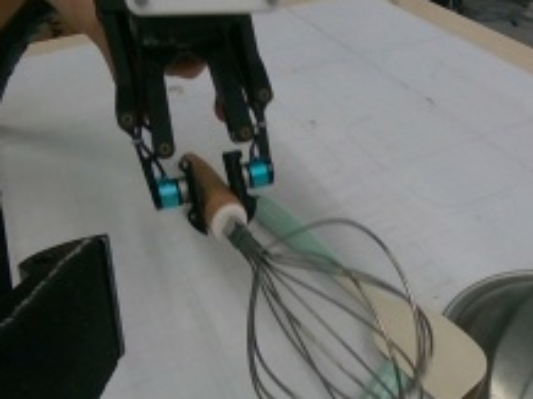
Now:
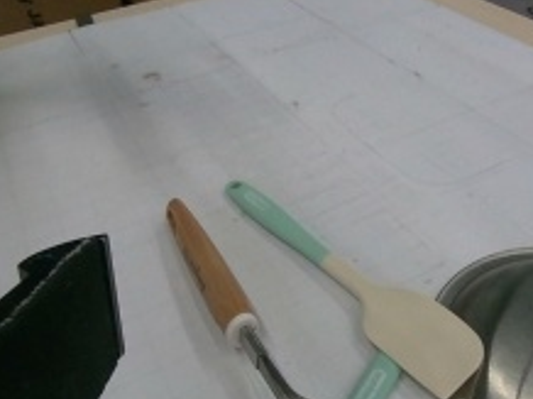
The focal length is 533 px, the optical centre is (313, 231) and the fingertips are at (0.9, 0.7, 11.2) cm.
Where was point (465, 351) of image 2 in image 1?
[469, 362]
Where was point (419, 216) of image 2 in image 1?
[428, 235]
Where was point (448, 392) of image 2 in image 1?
out of view
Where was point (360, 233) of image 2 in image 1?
[372, 248]
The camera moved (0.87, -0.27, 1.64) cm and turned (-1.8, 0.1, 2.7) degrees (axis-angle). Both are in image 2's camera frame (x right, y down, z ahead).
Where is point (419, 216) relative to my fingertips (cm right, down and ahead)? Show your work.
Match in image 1: (428, 235)
Lens distortion: small
Without the rotation = (428, 235) rotated by (1.8, -0.1, -2.7) degrees = (427, 213)
Shift in x = 427 − 419 = 8 px, too small to triangulate
Estimated depth ≈ 34.2 cm
Right of the camera = (x − centre x) × depth ÷ focal length = (419 − 313) × 34.2 ÷ 533 = 6.8 cm
Down from the camera = (y − centre y) × depth ÷ focal length = (216 − 231) × 34.2 ÷ 533 = -1.0 cm
From the fingertips = (right, down, depth) − fingertips = (6.8, -1.0, 34.2) − (0.9, 0.7, 11.2) = (5.9, -1.7, 23.0) cm
Would the fingertips close on that exact spot? no
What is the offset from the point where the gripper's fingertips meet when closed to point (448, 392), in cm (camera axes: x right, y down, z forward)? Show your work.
Match in image 1: out of view, so can't triangulate
Estimated depth ≈ 23.7 cm
Right of the camera = (x − centre x) × depth ÷ focal length = (448 − 313) × 23.7 ÷ 533 = 6.0 cm
Down from the camera = (y − centre y) × depth ÷ focal length = (392 − 231) × 23.7 ÷ 533 = 7.2 cm
From the fingertips = (right, down, depth) − fingertips = (6.0, 7.2, 23.7) − (0.9, 0.7, 11.2) = (5.1, 6.5, 12.5) cm
Would the fingertips close on that exact spot? no
